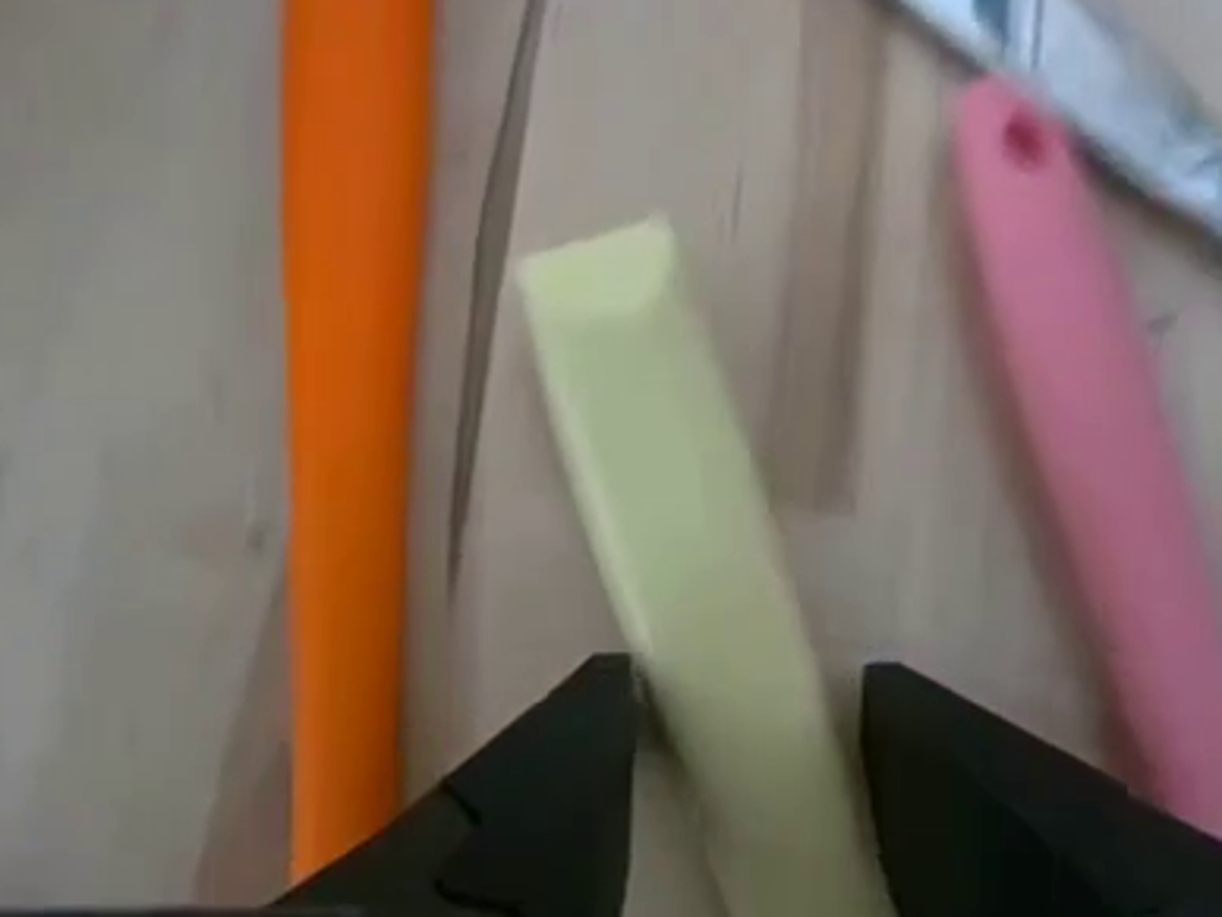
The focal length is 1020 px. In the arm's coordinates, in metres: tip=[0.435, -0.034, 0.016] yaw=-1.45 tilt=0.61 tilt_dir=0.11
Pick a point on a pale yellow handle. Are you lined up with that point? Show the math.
Pale yellow handle: at (697, 606)
Going straight down, the gripper lands at: (751, 701)
Error right in the image ≈ -0.006 m
Error up in the image ≈ 0.010 m
Image right, in the arm's axes = (cos(yaw), sin(yaw)) = (cos(-1.45), sin(-1.45)) = (0.121, -0.993)
Image up, in the arm's axes = (-sin(yaw), cos(yaw)) = (0.993, 0.121)
Move = error right · image right + error up · image up = -0.006 · (0.121, -0.993) + 0.010 · (0.993, 0.121) = (0.009, 0.007) m
Goal = tip + move = (0.435, -0.034) + (0.009, 0.007) = (0.444, -0.027) m
Distance to move = √(0.009² + 0.007²) = 0.011 m
Lined up (within 0.02 m)? 0.011 < 0.02, so yes
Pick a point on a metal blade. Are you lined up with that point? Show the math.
Metal blade: at (1122, 121)
Going straight down, the gripper lands at: (751, 701)
Error right in the image ≈ 0.044 m
Error up in the image ≈ 0.066 m
Image right, in the arm's axes = (cos(yaw), sin(yaw)) = (cos(-1.45), sin(-1.45)) = (0.121, -0.993)
Image up, in the arm's axes = (-sin(yaw), cos(yaw)) = (0.993, 0.121)
Move = error right · image right + error up · image up = 0.044 · (0.121, -0.993) + 0.066 · (0.993, 0.121) = (0.071, -0.036) m
Goal = tip + move = (0.435, -0.034) + (0.071, -0.036) = (0.506, -0.070) m
Distance to move = √(0.071² + (-0.036)²) = 0.080 m
Lined up (within 0.02 m)? 0.080 ≥ 0.02, so no
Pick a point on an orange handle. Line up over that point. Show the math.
Orange handle: at (360, 357)
Going straight down, the gripper lands at: (751, 701)
Error right in the image ≈ -0.042 m
Error up in the image ≈ 0.036 m
Image right, in the arm's axes = (cos(yaw), sin(yaw)) = (cos(-1.45), sin(-1.45)) = (0.121, -0.993)
Image up, in the arm's axes = (-sin(yaw), cos(yaw)) = (0.993, 0.121)
Move = error right · image right + error up · image up = -0.042 · (0.121, -0.993) + 0.036 · (0.993, 0.121) = (0.031, 0.046) m
Goal = tip + move = (0.435, -0.034) + (0.031, 0.046) = (0.466, 0.012) m
Distance to move = √(0.031² + 0.046²) = 0.055 m
Lined up already (within 0.02 m)? 0.055 ≥ 0.02, so no
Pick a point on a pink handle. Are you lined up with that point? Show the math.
Pink handle: at (1094, 420)
Going straight down, the gripper lands at: (751, 701)
Error right in the image ≈ 0.037 m
Error up in the image ≈ 0.029 m
Image right, in the arm's axes = (cos(yaw), sin(yaw)) = (cos(-1.45), sin(-1.45)) = (0.121, -0.993)
Image up, in the arm's axes = (-sin(yaw), cos(yaw)) = (0.993, 0.121)
Move = error right · image right + error up · image up = 0.037 · (0.121, -0.993) + 0.029 · (0.993, 0.121) = (0.033, -0.033) m
Goal = tip + move = (0.435, -0.034) + (0.033, -0.033) = (0.468, -0.067) m
Distance to move = √(0.033² + (-0.033)²) = 0.047 m
Lined up (within 0.02 m)? 0.047 ≥ 0.02, so no
